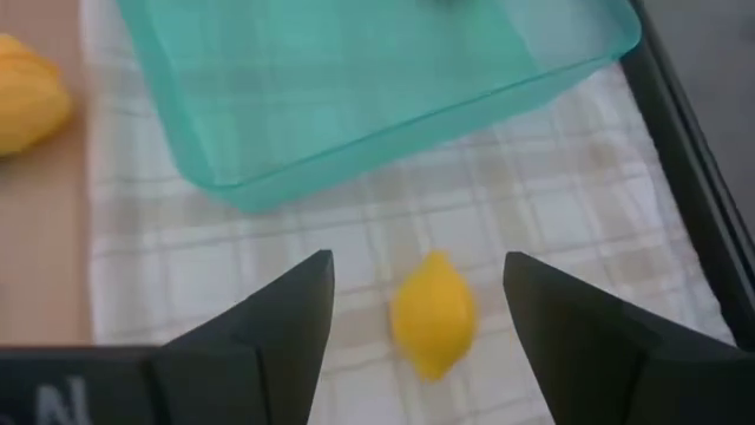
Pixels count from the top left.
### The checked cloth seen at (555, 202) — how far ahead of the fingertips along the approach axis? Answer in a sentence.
The along-axis distance from the fingertips to the checked cloth seen at (555, 202) works out to 141 mm.

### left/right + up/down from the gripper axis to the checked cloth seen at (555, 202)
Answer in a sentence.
The alignment correction needed for the checked cloth seen at (555, 202) in gripper coordinates is 107 mm to the right and 29 mm down.

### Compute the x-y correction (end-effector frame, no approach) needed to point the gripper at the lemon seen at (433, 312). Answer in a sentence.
You point straight at the lemon seen at (433, 312) after moving 16 mm to the right and 51 mm down.

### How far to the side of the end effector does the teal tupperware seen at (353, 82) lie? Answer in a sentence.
Lining my fingers up with the teal tupperware seen at (353, 82) takes a sideways move of 26 mm to the left.

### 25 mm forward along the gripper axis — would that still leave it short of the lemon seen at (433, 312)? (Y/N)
Y

